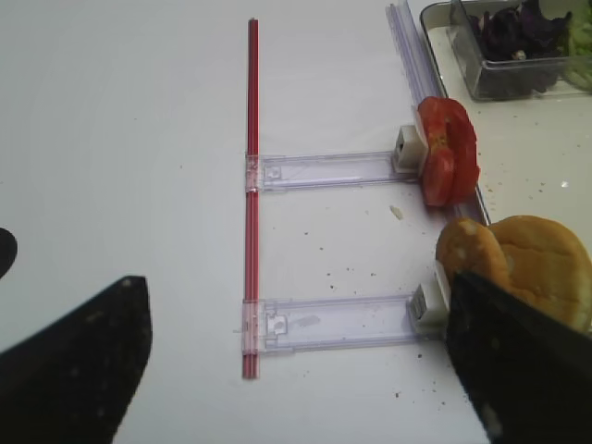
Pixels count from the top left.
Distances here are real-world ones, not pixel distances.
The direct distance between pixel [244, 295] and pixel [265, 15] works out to 14 inches.
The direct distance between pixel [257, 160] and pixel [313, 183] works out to 2 inches.
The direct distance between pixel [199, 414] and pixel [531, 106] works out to 16 inches.
